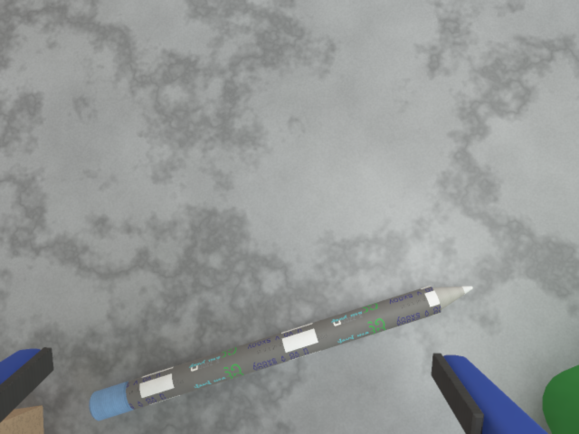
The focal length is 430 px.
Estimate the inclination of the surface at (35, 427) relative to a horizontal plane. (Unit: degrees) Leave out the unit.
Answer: 90
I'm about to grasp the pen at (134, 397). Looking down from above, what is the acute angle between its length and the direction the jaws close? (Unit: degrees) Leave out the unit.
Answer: 18
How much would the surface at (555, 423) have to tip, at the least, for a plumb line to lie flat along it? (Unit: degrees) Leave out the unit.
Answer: 0
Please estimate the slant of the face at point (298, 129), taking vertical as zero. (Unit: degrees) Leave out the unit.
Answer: 90
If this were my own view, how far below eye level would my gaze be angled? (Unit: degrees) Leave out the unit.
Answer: 80
